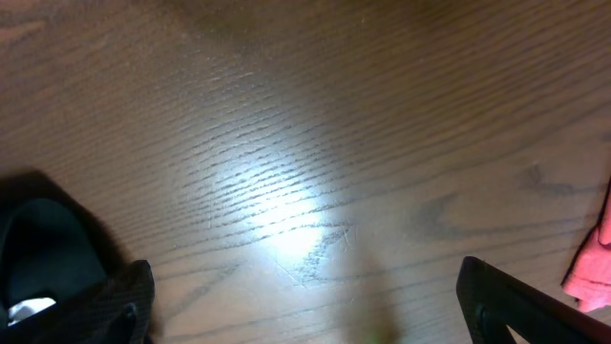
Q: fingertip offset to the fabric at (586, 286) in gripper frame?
right 22.3 cm, down 11.2 cm and forward 11.3 cm
